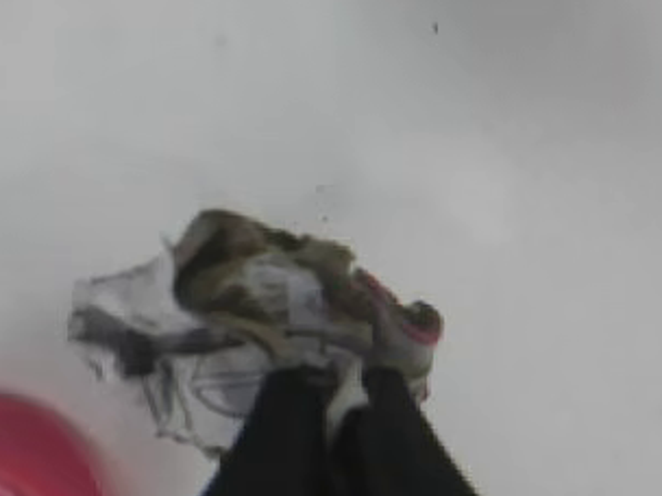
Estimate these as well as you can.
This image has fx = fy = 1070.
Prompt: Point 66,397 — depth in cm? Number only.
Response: 18.0

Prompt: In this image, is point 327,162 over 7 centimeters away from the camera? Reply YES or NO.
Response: YES

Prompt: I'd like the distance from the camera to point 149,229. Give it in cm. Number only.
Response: 16.8

